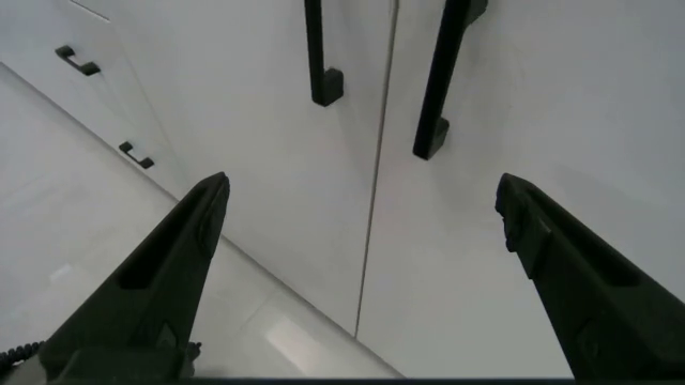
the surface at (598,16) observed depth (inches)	4.7
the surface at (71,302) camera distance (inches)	30.6
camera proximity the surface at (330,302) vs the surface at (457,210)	surface at (457,210)
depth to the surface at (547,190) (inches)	6.8
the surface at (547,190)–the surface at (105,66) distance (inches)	25.3
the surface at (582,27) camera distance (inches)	4.8
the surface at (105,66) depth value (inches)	21.8
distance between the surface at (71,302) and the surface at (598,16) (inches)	39.4
